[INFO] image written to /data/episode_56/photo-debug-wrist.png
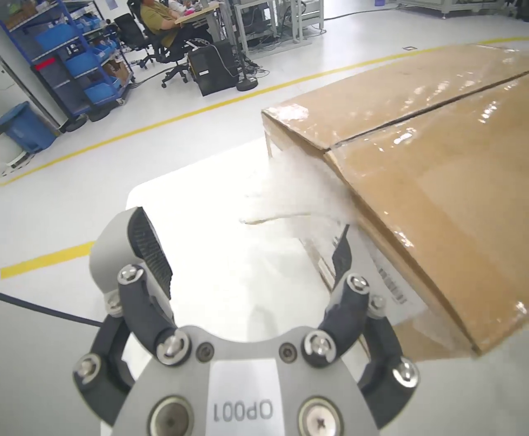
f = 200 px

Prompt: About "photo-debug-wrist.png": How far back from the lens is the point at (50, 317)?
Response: 0.45m.

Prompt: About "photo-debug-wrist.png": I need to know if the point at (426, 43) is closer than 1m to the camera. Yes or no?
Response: No.

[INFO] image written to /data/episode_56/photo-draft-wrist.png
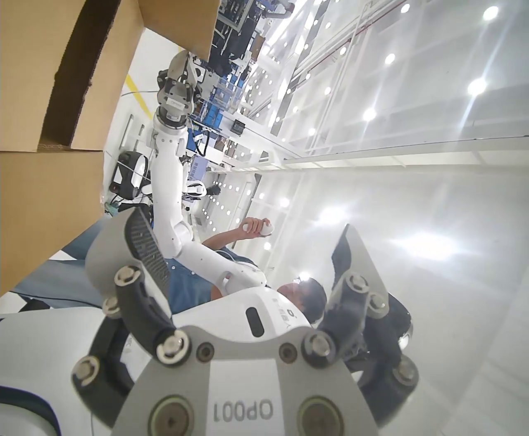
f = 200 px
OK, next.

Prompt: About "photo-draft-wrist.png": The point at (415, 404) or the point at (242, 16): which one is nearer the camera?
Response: The point at (415, 404).

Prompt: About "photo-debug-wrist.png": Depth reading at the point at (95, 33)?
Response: 2.66m.

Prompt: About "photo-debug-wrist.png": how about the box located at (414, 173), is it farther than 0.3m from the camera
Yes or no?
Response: No.

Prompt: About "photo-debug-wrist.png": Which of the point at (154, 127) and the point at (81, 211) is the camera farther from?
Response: The point at (154, 127).

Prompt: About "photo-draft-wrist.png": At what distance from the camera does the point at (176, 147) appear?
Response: 0.50m.

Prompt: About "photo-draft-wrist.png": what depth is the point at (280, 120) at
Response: 7.88m.

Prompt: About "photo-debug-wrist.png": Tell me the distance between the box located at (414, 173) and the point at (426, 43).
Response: 3.41m.

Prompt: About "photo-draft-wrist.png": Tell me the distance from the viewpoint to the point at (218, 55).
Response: 4.86m.

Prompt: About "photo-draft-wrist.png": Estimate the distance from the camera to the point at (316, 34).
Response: 6.76m.

